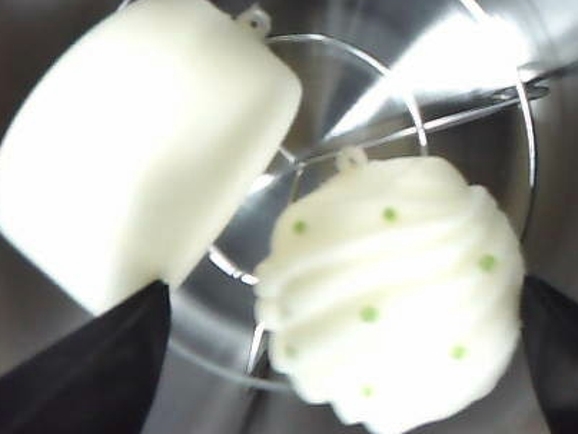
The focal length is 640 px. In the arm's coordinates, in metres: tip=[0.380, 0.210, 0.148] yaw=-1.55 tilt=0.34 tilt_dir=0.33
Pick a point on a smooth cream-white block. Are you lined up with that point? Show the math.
Smooth cream-white block: pixel (140, 152)
Going straight down, the gripper lands at: (350, 300)
Offset right in the image ≈ -0.036 m
Offset up in the image ≈ 0.029 m
Image right, in the arm's axes = (cos(yaw), sin(yaw)) = (cos(-1.55), sin(-1.55)) = (0.021, -1.000)
Image up, in the arm's axes = (-sin(yaw), cos(yaw)) = (1.000, 0.021)
Move = offset right × image right + offset up × image up = -0.036 × (0.021, -1.000) + 0.029 × (1.000, 0.021) = (0.028, 0.037) m
Goal = tip + move = (0.380, 0.210) + (0.028, 0.037) = (0.408, 0.247) m
Length of the move = √(0.028² + 0.037²) = 0.046 m
Lined up (within 0.02 m)? 0.046 ≥ 0.02, so no
